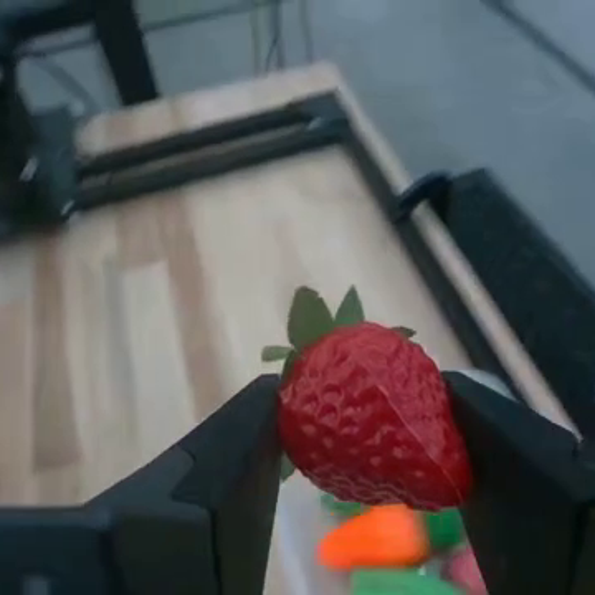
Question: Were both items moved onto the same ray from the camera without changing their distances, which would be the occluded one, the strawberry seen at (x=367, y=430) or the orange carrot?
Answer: the orange carrot

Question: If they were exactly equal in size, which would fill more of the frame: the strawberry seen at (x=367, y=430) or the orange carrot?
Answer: the strawberry

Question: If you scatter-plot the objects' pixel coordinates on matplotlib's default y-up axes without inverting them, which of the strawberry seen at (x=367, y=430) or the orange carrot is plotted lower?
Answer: the strawberry

